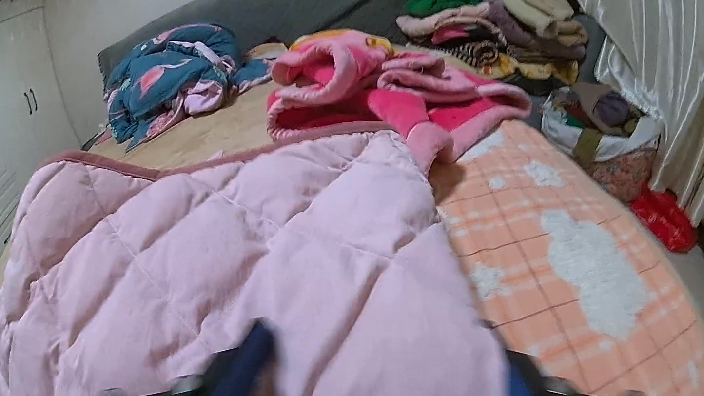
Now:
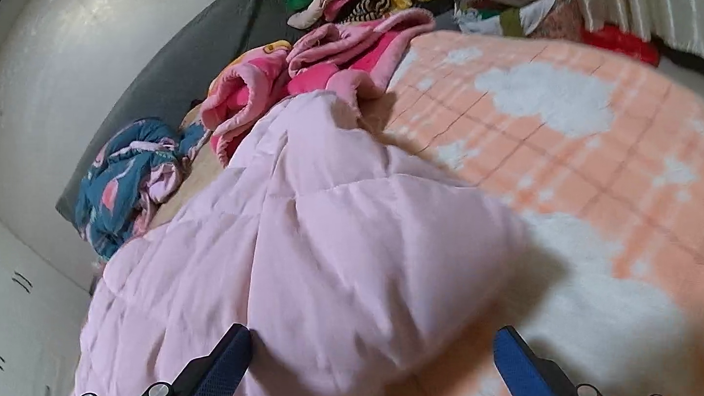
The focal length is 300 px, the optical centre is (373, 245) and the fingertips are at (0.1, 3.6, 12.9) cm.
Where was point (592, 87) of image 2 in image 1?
[634, 287]
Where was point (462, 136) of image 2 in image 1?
[505, 266]
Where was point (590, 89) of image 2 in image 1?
[631, 289]
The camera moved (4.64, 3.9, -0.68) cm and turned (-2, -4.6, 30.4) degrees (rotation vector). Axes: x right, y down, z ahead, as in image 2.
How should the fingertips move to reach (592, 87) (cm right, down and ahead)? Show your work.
Same point in image 1: (634, 287)
Lens distortion: too large to triangulate
Depth by eye: about 17.9 cm
Right of the camera: about 19.0 cm
Down from the camera: about -13.7 cm
Offset = (right, down, depth) - fingertips = (19.0, -13.7, 17.9) - (0.1, 3.6, 12.9) = (18.9, -17.3, 5.0) cm
Is that point where the fingertips would close? no
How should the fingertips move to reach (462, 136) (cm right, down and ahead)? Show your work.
Same point in image 1: (505, 266)
Lens distortion: small
Corrected for the turn = (505, 266) rotated by (2, 4.6, -30.4) degrees = (523, 178)
Disparity in x = 523 - 462 = 61 px
Pixels from centre = 523 - 373 = 150 px
Depth = (focal length * move right - pixels from centre * move ahead) / disparity = (300 * 4.64 - 150 * (-0.68)) / 61 = (1392 - (-102)) / 61 = 1494 / 61 = 24.5 cm
Right of the camera: about 7.9 cm
Down from the camera: about -9.6 cm
Offset = (right, down, depth) - fingertips = (7.9, -9.6, 24.5) - (0.1, 3.6, 12.9) = (7.8, -13.2, 11.6) cm
Is that point where the fingertips would close? no
